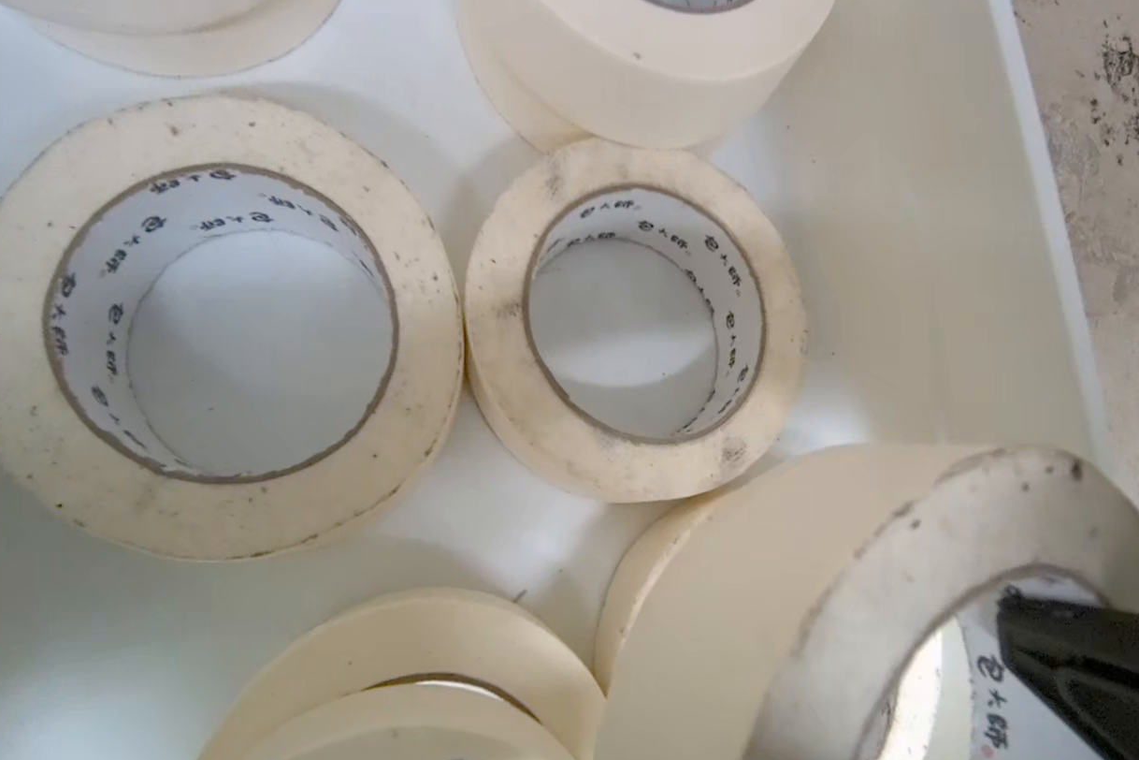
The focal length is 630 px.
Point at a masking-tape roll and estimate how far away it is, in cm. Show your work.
Pixel: (170, 176)
Endpoints: (178, 100), (235, 559)
Apparent size = sqrt((235 - 178)^2 + (559 - 100)^2) = 463 px
True size: about 11.4 cm
Distance = focal length * true size / apparent size = 630 * 11.4 / 463 = 15.5 cm
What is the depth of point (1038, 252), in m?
0.188
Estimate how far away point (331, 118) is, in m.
0.211
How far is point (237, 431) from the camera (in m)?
0.193
